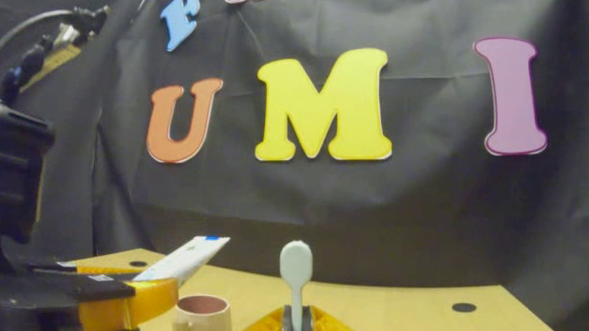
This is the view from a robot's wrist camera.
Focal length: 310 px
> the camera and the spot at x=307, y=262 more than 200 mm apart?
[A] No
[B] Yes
[A]
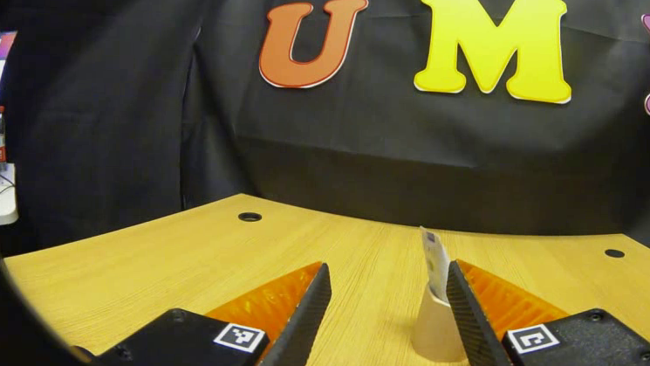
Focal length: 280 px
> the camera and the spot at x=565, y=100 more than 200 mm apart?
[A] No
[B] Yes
[B]
